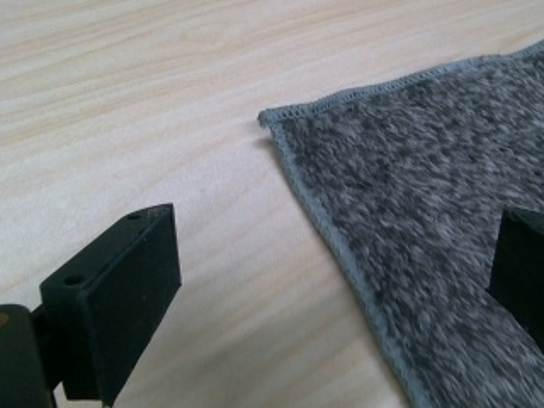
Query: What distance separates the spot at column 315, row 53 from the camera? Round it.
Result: About 16 centimetres.
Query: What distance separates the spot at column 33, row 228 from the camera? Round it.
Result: About 12 centimetres.
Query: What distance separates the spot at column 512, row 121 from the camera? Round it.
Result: About 16 centimetres.
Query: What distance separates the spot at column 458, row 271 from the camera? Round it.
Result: About 13 centimetres.
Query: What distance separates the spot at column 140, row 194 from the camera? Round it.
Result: About 13 centimetres.
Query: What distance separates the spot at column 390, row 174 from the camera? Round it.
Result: About 14 centimetres.
